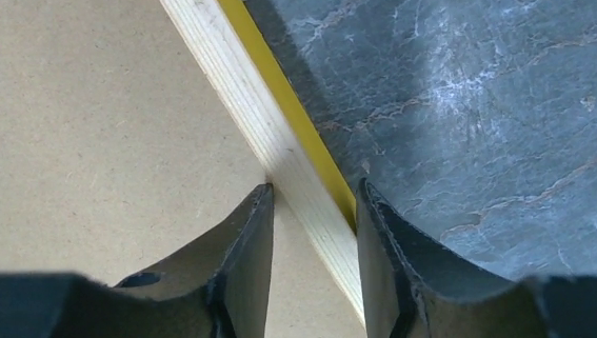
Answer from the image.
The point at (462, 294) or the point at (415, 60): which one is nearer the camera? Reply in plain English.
The point at (462, 294) and the point at (415, 60) differ in depth, and the closer of them is the point at (462, 294).
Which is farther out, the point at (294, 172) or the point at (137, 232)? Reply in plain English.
In this photo, of the point at (294, 172) and the point at (137, 232), the more distant one is the point at (137, 232).
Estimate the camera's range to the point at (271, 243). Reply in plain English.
The point at (271, 243) has a depth from the camera of 15.2 cm.
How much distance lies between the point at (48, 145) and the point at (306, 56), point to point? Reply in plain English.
A straight line from the point at (48, 145) to the point at (306, 56) would be 9.4 cm long.
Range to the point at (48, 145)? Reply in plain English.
Seen from the camera, the point at (48, 145) lies at a depth of 15.9 cm.
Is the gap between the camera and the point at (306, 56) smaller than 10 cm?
No.
